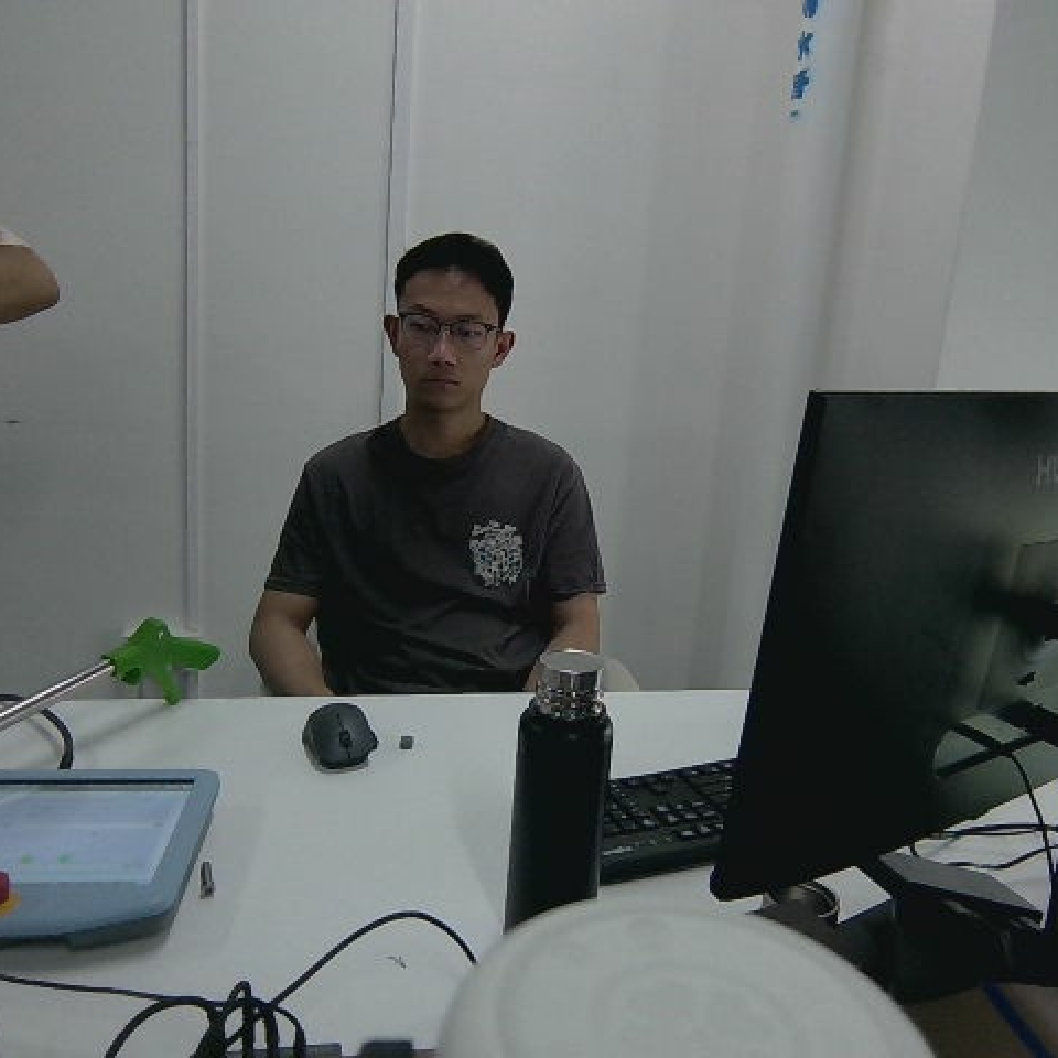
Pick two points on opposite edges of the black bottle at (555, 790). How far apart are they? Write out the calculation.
Physical span ≈ 6.6 cm
Opposite edges: (514, 787), (604, 794)
Span in pixels = sqrt((604 - 514)^2 + (794 - 787)^2) = 90 px
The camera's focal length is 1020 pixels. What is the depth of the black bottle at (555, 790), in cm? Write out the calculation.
Distance from the camera = focal length * physical span / span in pixels = 1020 * 6.6 / 90 = 74.8 cm
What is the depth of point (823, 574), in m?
0.568
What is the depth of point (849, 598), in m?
0.587
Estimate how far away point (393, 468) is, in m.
1.576
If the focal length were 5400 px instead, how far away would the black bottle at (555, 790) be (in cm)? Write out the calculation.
Distance from the camera = focal length * physical span / span in pixels = 5400 * 6.6 / 90 = 396.0 cm
